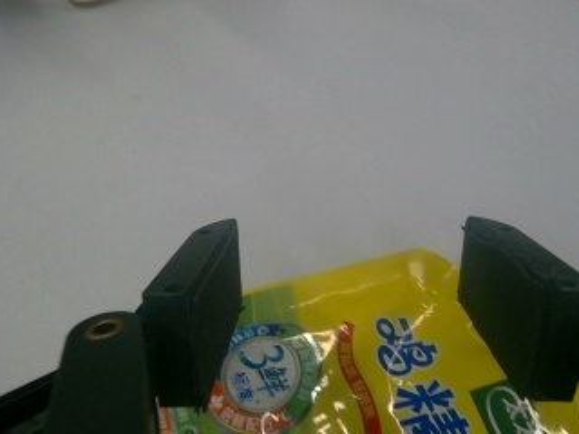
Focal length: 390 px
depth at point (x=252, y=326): 15 cm
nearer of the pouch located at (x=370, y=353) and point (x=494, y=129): the pouch located at (x=370, y=353)
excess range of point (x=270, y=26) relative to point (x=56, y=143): 6 cm
